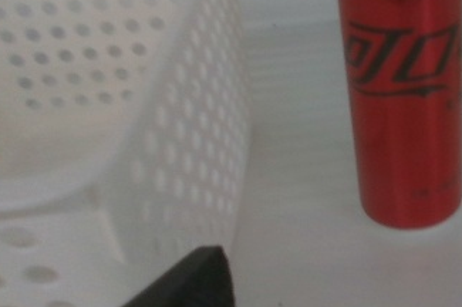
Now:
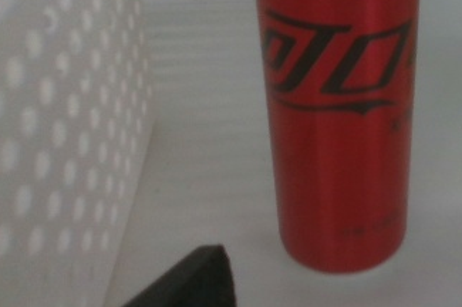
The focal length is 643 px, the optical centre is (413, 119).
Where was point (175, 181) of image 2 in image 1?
[273, 168]
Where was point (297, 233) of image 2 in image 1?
[376, 198]
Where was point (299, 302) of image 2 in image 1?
[379, 254]
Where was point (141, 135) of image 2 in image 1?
[247, 130]
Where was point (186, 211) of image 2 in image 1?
[285, 190]
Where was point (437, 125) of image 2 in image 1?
out of view
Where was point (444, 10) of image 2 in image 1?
out of view
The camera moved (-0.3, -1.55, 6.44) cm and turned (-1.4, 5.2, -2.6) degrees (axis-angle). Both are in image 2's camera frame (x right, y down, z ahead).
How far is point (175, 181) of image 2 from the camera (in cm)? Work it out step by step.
Match in image 1: (273, 168)
Lens distortion: small
Corrected for the turn = (273, 168) rotated by (1.4, -5.2, 2.6) degrees = (209, 145)
Parallax in y = 145 - 181 = -36 px
Pixels from centre = 145 - 119 = 26 px
Depth = (focal length * move down - pixels from centre * move ahead) / parallax = (643 * (-1.55) - 26 * 6.44) / (-36) = (-996.65 - 167.44) / (-36) = -1164.09 / (-36) = 32.3 cm
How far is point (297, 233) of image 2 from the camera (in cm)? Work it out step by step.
Match in image 1: (376, 198)
Lens distortion: small
Corrected for the turn = (376, 198) rotated by (1.4, -5.2, 2.6) degrees = (314, 180)
Parallax in y = 180 - 233 = -53 px
Pixels from centre = 180 - 119 = 61 px
Depth = (focal length * move down - pixels from centre * move ahead) / parallax = (643 * (-1.55) - 61 * 6.44) / (-53) = (-996.65 - 392.84) / (-53) = -1389.49 / (-53) = 26.2 cm
